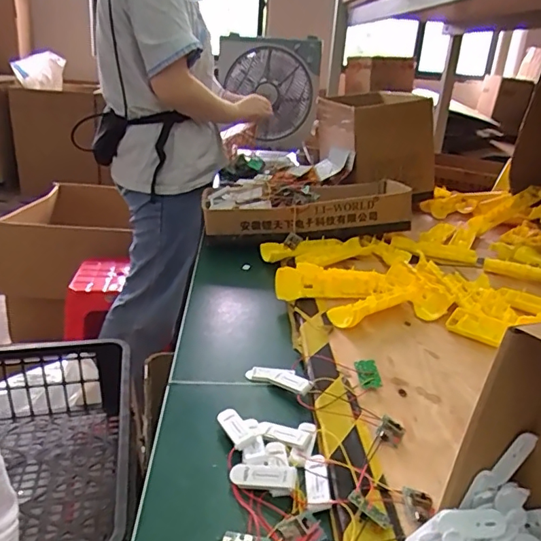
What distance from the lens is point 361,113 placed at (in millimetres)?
1138

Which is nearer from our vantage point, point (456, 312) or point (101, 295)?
point (456, 312)

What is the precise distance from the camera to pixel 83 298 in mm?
1453

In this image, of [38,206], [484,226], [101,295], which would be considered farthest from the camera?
[38,206]

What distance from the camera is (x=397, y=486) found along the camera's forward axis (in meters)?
0.441

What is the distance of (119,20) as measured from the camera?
101.2cm

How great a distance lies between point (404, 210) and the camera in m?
0.966

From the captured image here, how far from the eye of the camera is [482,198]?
1.242 m

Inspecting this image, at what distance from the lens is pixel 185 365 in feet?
2.070

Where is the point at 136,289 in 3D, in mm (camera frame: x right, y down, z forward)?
(-352, 51, 1326)

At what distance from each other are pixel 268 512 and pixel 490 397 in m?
0.207

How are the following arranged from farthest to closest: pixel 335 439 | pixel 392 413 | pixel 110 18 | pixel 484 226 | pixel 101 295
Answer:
pixel 101 295 > pixel 484 226 > pixel 110 18 > pixel 392 413 > pixel 335 439

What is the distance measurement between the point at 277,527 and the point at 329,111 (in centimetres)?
118.9

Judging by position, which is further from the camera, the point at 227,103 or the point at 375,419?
the point at 227,103

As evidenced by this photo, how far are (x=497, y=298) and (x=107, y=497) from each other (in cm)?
64.3

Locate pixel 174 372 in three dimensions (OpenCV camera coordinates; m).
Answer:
(-0.117, 0.124, 0.614)

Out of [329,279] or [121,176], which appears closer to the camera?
[329,279]

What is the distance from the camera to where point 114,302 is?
140.1 cm

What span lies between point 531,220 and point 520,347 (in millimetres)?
847

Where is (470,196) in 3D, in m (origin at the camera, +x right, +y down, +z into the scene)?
(0.513, -0.189, 1.288)

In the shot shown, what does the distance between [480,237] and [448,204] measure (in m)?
0.187

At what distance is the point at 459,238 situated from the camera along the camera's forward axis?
108.6 centimetres

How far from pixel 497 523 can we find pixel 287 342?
36.6 centimetres
